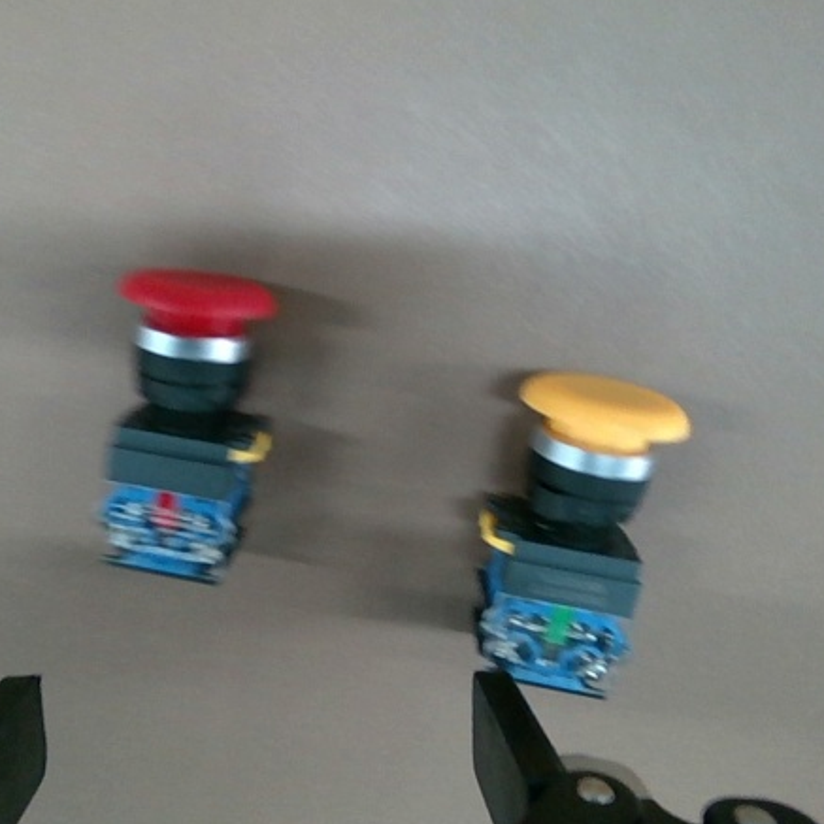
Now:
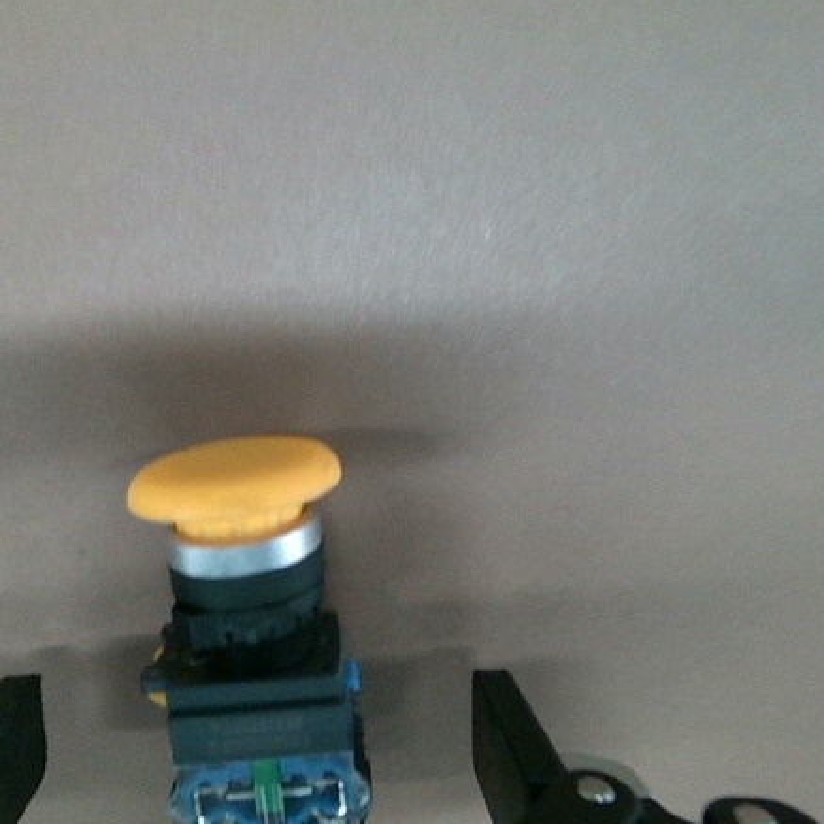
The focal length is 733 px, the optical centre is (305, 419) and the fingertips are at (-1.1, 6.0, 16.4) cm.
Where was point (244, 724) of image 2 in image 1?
[561, 579]
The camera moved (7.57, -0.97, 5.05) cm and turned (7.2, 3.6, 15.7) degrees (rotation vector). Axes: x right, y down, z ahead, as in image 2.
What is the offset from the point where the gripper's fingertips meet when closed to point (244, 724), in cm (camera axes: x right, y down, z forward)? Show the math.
Match in image 1: (561, 579)
Lens distortion: small
Corrected for the turn = (561, 579) rotated by (-7.2, -3.6, -15.7) degrees = (564, 602)
Shift in x = 564 - 244 = 320 px
Pixels from centre = 564 - 305 = 259 px
Depth = (focal length * move right - pixels from centre * move ahead) / shift = (733 * 7.57 - 259 * 5.05) / 320 = (5548.81 - 1307.95) / 320 = 4240.86 / 320 = 13.3 cm
Right of the camera = (x - centre x) * depth / focal length = (244 - 305) * 13.3 / 733 = -1.1 cm
Down from the camera = (y - centre y) * depth / focal length = (724 - 419) * 13.3 / 733 = 5.5 cm
From the fingertips = (right, down, depth) - fingertips = (-1.1, 5.5, 13.3) - (-1.1, 6.0, 16.4) = (0.0, -0.5, -3.1) cm
Between the fingers? maybe
